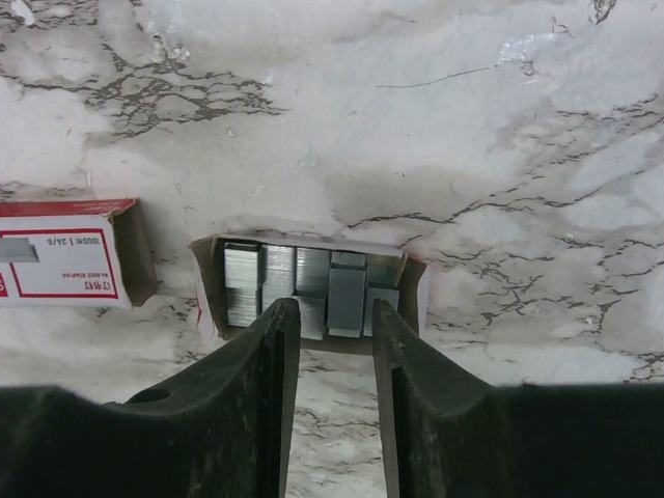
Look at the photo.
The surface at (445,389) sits 7.4 cm from the camera.
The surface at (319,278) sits 16.4 cm from the camera.
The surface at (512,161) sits 14.8 cm from the camera.
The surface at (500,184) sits 15.1 cm from the camera.
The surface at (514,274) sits 16.1 cm from the camera.
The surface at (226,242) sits 16.3 cm from the camera.
